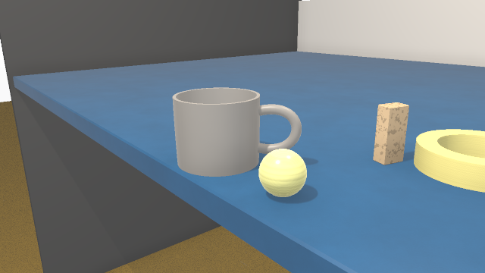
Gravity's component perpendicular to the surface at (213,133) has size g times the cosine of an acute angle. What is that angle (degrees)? 89
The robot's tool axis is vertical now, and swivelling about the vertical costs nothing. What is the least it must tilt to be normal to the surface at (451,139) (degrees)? 90
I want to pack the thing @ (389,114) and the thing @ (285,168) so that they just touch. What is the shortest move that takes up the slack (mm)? 107
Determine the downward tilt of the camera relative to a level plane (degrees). 17
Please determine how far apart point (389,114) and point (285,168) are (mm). 138
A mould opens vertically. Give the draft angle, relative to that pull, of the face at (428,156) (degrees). 0
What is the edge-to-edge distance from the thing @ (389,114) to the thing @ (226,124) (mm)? 79
